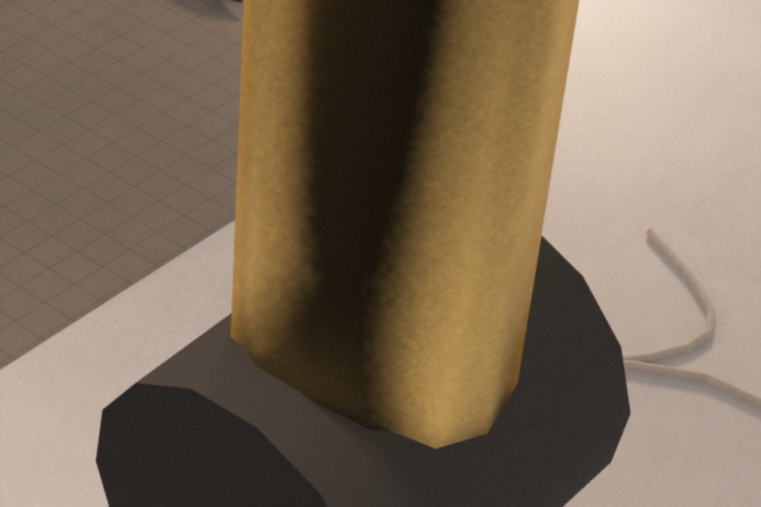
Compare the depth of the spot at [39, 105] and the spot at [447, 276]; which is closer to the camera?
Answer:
The spot at [447, 276] is nearer the lens.
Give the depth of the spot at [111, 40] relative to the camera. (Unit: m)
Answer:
0.958 metres.
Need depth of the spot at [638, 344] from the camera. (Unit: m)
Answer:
Roughly 0.800 metres.
